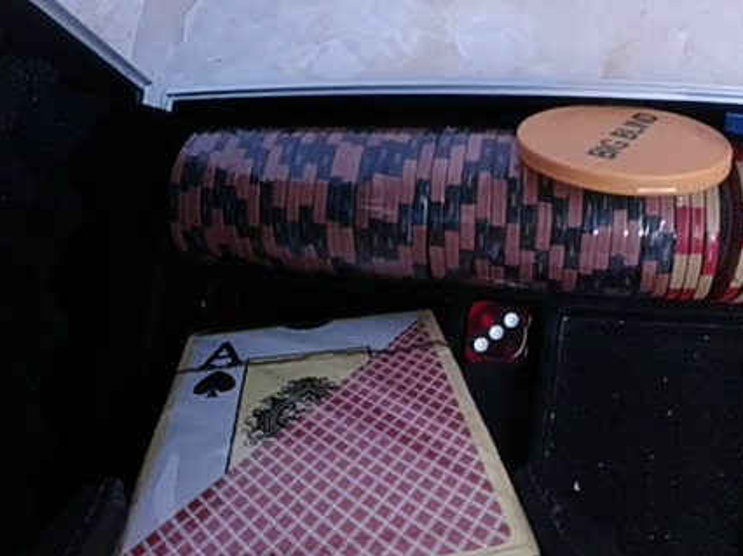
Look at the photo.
> what correction lines the end effector up with the card box at x=323, y=490? horizontal and vertical
Answer in inches.
right 0.0 inches, up 0.5 inches
